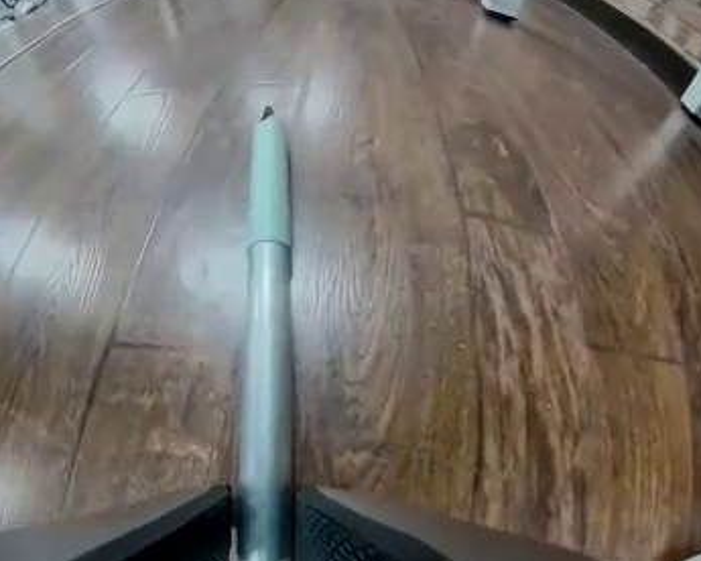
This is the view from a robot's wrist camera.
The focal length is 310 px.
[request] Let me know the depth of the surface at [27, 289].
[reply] 114 mm
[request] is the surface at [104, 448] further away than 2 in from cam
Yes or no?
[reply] yes
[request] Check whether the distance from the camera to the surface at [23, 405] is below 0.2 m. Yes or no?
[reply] yes
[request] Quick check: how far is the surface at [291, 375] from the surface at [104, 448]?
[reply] 88 mm
